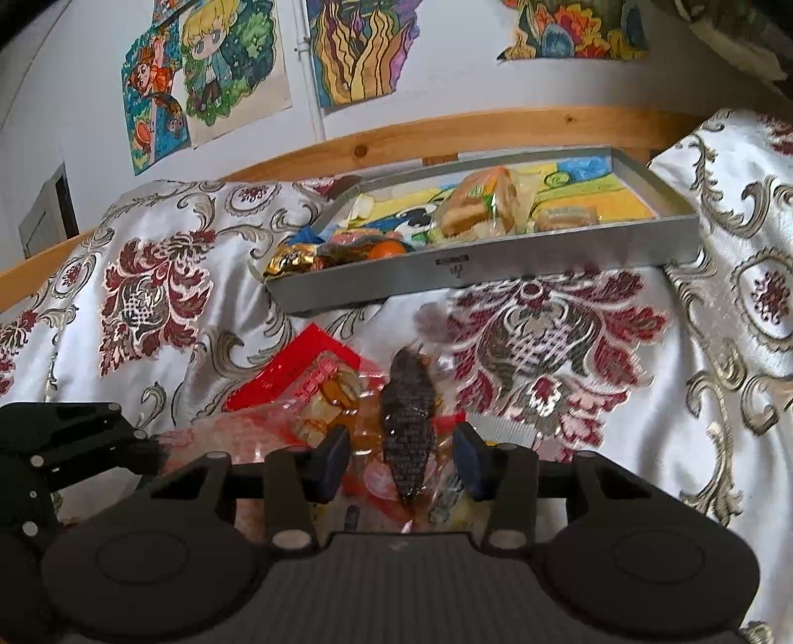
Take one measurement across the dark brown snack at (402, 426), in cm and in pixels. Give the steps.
Real size ≈ 2.1 cm
Endpoints: (381, 426), (432, 427)
Size in pixels = √((432 - 381)² + (427 - 426)²) = 51 px
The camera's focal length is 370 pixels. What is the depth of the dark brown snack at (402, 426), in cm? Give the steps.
Depth = focal length × real size / size in pixels = 370 × 2.1 / 51 = 15.2 cm
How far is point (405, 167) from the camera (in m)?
0.457
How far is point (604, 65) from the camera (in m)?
0.348
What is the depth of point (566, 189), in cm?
34.8
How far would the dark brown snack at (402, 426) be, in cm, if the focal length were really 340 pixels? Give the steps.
Depth = focal length × real size / size in pixels = 340 × 2.1 / 51 = 14.0 cm
